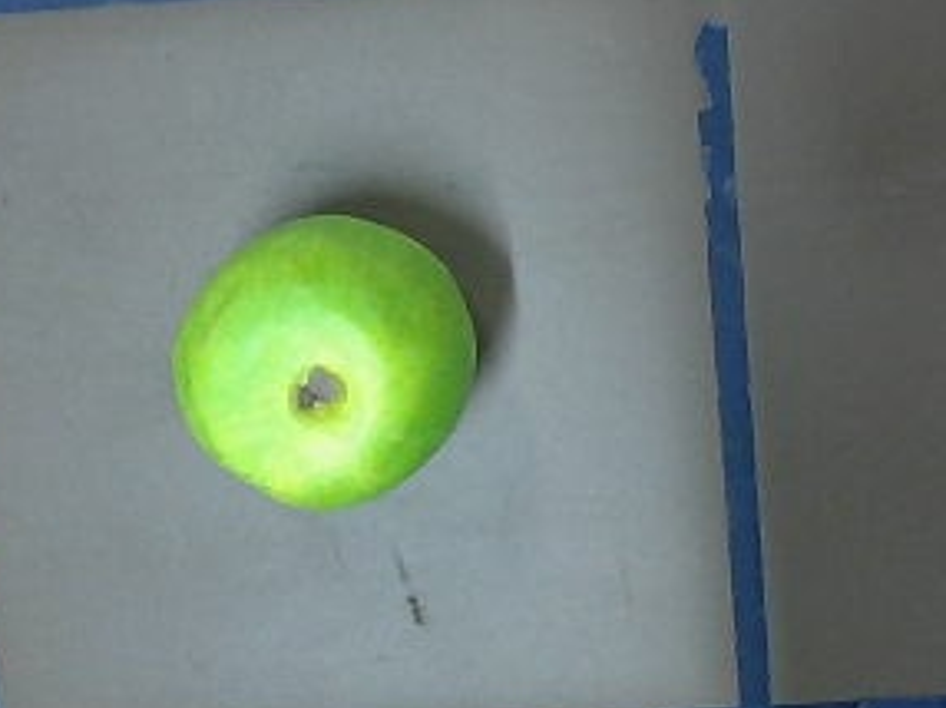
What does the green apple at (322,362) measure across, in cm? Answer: 7.7
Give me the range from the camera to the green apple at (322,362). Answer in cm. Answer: 38.9
